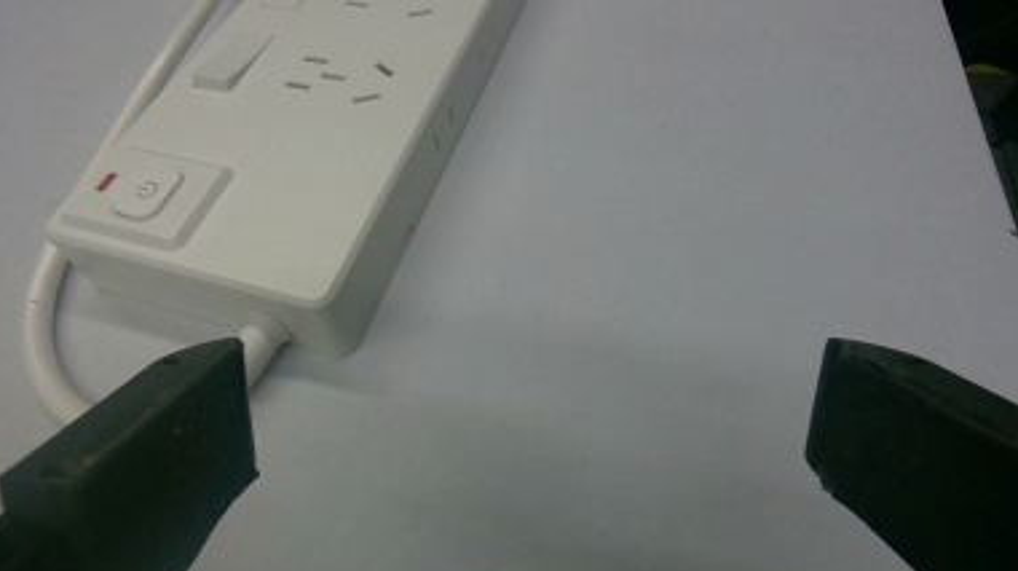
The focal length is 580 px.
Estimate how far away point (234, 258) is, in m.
0.144
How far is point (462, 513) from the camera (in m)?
0.133
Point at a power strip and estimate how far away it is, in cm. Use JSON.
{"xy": [242, 210], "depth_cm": 15.2}
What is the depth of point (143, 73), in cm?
22.6
